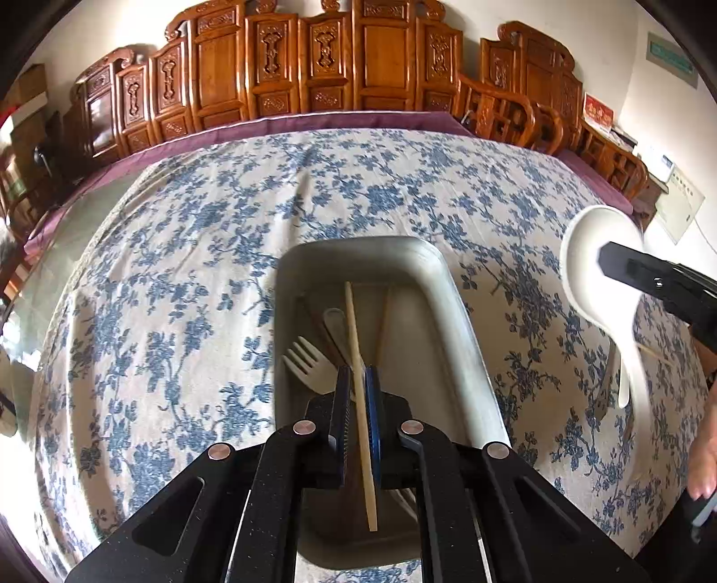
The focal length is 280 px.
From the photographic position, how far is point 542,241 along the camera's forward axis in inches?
11.91

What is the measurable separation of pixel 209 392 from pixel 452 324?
0.618 feet

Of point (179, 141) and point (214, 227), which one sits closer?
point (214, 227)

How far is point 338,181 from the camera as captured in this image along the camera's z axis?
0.352 m

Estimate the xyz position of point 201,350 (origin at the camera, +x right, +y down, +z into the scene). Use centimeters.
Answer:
(-13.1, 3.7, 20.2)

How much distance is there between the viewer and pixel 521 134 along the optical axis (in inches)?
23.71

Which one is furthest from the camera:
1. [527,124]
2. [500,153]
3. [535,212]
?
[527,124]

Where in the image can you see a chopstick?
[356, 358]

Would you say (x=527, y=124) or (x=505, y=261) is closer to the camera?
(x=505, y=261)

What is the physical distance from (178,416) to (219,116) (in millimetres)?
1216

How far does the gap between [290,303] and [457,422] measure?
15.0 cm

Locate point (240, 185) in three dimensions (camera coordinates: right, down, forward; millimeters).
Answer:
(-172, -174, 349)

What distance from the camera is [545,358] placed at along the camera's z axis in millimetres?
206

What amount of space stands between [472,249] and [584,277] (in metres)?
0.184

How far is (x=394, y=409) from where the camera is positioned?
0.091 metres

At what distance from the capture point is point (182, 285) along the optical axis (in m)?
0.240

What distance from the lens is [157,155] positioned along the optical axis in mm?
748

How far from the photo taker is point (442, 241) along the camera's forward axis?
28.5cm

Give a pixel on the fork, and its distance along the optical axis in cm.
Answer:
(307,363), 18.3 cm

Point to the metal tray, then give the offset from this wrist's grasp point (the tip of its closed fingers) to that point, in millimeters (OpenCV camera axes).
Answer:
(453, 323), offset (66, -22, 54)

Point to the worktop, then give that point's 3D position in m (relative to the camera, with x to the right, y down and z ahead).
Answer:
(179, 292), at (-0.181, -0.013, 0.236)
